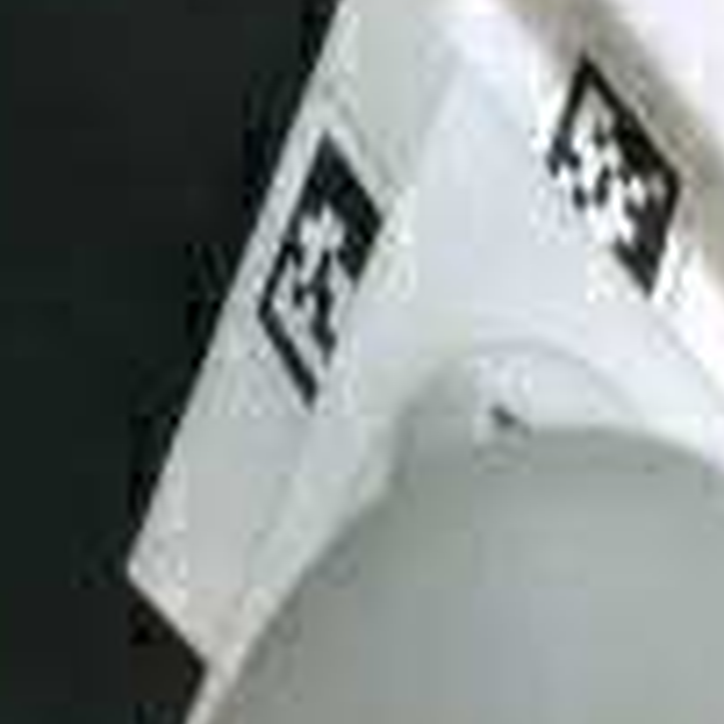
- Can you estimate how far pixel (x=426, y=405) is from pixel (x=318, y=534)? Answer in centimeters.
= 1.5
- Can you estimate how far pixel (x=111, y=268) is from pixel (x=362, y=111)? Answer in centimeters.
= 4.8
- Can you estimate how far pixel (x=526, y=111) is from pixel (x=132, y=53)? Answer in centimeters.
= 6.6
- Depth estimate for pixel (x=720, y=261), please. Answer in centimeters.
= 17.2
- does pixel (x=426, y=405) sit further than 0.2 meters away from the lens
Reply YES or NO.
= NO
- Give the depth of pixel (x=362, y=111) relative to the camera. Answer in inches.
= 6.8
